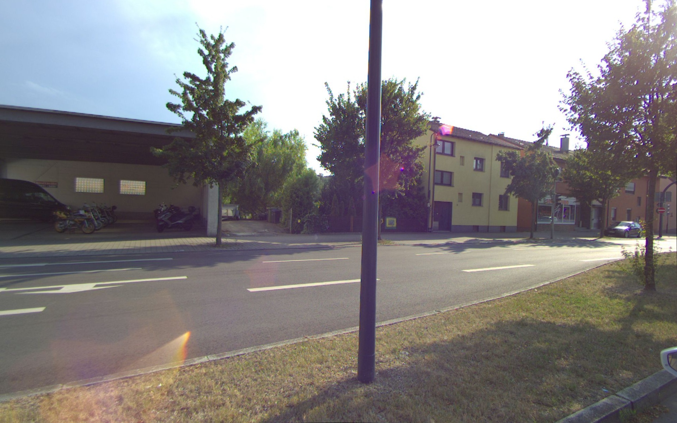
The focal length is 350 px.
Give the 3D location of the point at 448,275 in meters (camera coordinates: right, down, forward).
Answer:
(2.58, 1.41, 8.34)

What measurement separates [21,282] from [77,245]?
21.6ft

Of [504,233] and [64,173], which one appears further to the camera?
[64,173]

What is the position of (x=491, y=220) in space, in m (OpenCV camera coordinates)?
(12.70, 0.50, 29.28)

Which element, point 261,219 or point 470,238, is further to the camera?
point 261,219

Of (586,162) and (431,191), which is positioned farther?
(431,191)

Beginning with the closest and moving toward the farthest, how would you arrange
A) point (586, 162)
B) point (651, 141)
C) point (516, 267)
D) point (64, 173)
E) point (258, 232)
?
1. point (651, 141)
2. point (586, 162)
3. point (516, 267)
4. point (258, 232)
5. point (64, 173)

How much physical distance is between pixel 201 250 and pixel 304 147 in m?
19.2

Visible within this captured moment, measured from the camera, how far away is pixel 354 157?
55.3 feet

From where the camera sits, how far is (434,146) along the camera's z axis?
84.5 ft

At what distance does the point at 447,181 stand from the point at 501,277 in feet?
63.2

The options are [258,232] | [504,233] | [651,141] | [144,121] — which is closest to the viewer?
[651,141]

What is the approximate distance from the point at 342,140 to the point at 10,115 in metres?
13.3

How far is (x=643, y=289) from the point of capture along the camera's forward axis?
21.2 feet

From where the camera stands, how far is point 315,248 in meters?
13.6

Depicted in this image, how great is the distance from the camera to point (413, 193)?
2663 cm

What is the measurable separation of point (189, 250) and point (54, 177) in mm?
26162

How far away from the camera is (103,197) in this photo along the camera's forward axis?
3129 centimetres

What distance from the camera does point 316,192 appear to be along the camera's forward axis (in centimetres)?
2676

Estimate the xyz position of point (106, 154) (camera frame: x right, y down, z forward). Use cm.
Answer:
(-1691, -413, 2499)

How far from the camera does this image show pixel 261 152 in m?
26.8

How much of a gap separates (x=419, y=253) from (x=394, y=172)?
24.5ft

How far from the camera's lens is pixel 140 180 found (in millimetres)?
32619
